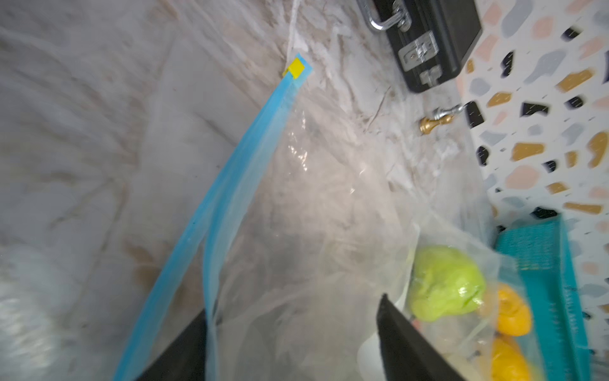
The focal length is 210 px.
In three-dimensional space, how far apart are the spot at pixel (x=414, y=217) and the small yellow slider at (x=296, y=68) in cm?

It comes to 22.9 cm.

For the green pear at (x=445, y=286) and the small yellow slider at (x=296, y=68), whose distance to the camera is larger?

The more distant is the green pear.

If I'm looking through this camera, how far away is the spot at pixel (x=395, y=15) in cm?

Depth: 26.6 cm.

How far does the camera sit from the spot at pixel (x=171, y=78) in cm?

The depth is 13.0 cm.

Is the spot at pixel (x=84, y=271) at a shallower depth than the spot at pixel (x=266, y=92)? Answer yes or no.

yes

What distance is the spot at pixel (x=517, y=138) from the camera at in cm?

Maybe 46.9 cm.

